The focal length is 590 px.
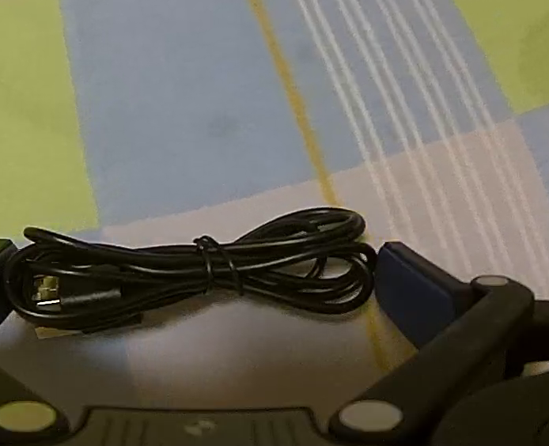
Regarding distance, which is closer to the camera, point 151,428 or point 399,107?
point 151,428

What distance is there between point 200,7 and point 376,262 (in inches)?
4.40

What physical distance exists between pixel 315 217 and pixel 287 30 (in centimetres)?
7.8

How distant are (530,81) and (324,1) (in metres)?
0.08

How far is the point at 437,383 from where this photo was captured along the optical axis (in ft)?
0.24

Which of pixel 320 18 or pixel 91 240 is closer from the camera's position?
pixel 91 240

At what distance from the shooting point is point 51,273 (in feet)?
0.45

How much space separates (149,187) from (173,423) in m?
0.12

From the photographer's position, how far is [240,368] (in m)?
0.17

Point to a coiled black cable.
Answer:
[278, 236]

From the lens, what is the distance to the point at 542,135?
0.639 feet

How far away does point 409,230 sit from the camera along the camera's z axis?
18.1 cm

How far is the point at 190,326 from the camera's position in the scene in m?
0.17

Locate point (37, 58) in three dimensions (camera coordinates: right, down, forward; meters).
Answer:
(-0.082, -0.056, 0.187)

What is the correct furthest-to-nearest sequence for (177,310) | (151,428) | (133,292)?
(177,310) → (133,292) → (151,428)

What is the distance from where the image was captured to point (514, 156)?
0.19 m

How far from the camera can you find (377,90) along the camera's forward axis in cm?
19.5

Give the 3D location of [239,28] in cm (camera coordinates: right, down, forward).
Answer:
(-1.2, -6.7, 19.7)
